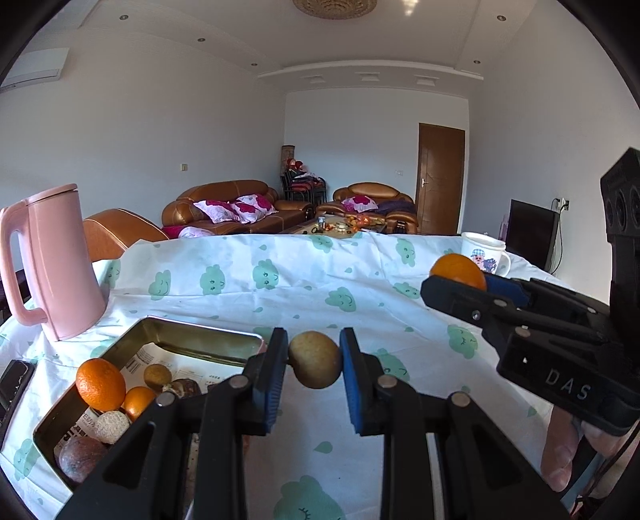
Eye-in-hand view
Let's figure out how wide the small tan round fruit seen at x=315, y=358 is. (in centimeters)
Approximately 2.2 cm.
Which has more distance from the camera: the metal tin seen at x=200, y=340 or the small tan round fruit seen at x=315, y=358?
The metal tin.
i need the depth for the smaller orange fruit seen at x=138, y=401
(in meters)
Approximately 0.135 m.
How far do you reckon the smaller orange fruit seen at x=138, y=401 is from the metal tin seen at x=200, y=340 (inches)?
Approximately 3.8 in.
